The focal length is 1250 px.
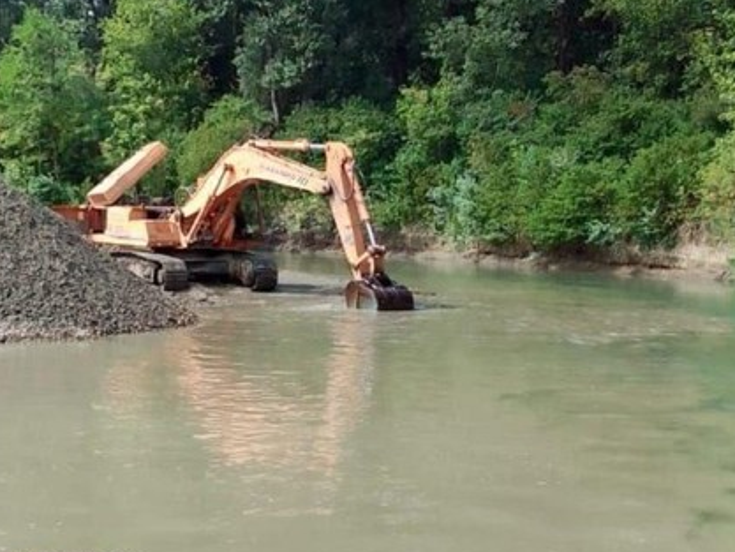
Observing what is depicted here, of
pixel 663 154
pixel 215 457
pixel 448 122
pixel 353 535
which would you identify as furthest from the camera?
pixel 448 122

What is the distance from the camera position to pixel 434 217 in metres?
34.9

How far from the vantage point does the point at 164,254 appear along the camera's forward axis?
72.3 feet

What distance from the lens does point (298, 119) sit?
3893cm

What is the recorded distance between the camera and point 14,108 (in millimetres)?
39436

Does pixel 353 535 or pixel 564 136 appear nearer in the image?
pixel 353 535

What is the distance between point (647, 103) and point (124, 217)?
1682 cm

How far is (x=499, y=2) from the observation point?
37.1m

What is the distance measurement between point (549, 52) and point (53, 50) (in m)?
15.8

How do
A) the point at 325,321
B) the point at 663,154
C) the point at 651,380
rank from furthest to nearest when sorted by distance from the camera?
the point at 663,154, the point at 325,321, the point at 651,380

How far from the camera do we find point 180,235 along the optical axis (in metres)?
22.0

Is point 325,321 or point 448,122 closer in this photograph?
point 325,321

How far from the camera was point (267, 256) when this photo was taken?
23.2 metres

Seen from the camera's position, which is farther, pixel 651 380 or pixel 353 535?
pixel 651 380

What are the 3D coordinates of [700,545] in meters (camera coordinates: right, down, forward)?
(2.13, 1.73, 8.09)

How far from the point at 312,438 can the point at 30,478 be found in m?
2.59

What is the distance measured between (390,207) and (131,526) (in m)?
27.7

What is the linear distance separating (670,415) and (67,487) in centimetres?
613

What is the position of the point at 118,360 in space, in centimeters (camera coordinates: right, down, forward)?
(-296, 101, 1481)

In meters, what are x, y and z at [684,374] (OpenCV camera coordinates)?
(3.74, 1.16, 14.83)

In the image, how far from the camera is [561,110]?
35135 millimetres

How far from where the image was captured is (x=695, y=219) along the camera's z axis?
29.5 meters

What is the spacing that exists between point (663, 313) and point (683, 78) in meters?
16.0
